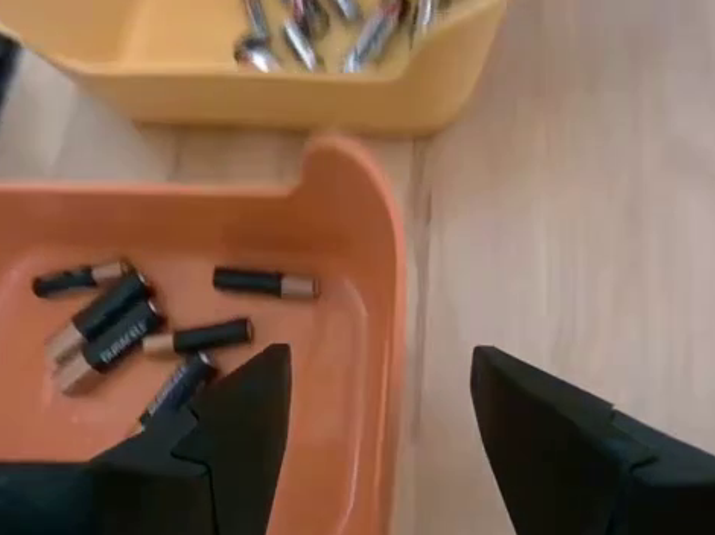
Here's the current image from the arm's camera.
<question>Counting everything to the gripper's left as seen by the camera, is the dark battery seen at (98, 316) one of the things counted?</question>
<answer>yes</answer>
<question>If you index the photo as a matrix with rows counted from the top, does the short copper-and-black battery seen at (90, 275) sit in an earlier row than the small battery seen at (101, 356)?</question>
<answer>yes</answer>
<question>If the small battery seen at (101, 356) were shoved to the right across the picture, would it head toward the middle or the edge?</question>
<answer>the middle</answer>
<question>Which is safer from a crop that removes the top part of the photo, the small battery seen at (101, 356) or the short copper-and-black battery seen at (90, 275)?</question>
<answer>the small battery</answer>
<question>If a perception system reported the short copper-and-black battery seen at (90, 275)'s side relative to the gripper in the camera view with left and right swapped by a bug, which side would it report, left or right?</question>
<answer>right</answer>
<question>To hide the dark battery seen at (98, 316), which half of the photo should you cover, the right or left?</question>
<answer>left</answer>
